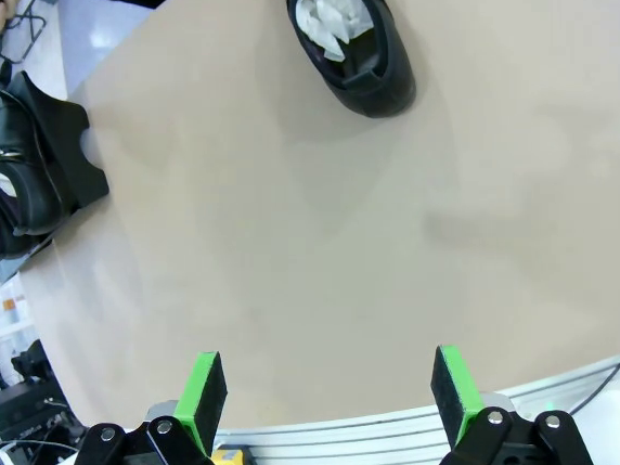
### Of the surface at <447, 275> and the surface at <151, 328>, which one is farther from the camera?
The surface at <151, 328> is farther.

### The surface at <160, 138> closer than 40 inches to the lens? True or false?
True.

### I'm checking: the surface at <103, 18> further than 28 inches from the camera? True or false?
True.

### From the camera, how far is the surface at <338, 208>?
I'd say 15.8 inches.

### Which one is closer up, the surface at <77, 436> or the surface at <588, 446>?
I'd say the surface at <588, 446>.

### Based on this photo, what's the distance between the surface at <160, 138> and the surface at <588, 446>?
I'd say 27.2 inches.

